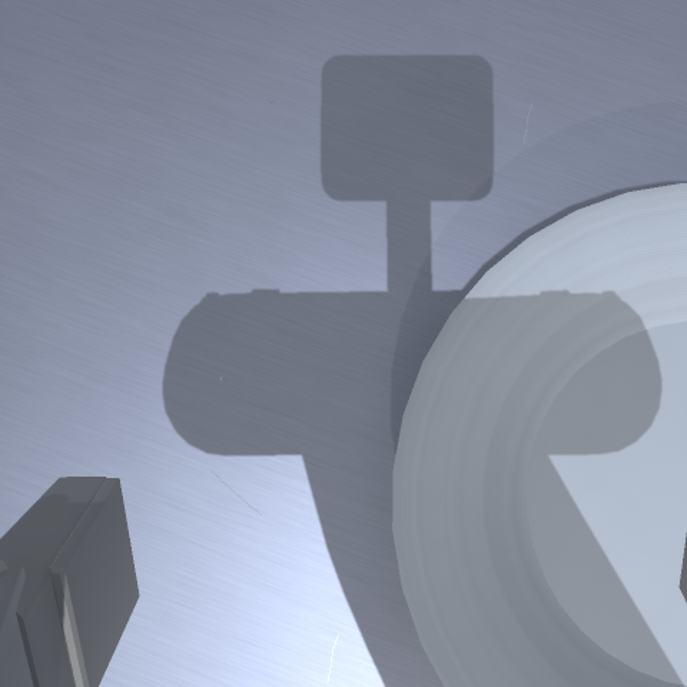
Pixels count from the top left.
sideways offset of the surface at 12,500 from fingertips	Left: 15.1 centimetres.
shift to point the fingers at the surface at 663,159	Right: 10.5 centimetres / up: 2.3 centimetres.
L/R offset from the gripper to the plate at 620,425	Right: 8.3 centimetres.
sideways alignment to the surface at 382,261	Left: 0.8 centimetres.
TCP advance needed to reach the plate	16.6 centimetres.
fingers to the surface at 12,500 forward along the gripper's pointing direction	15.9 centimetres.
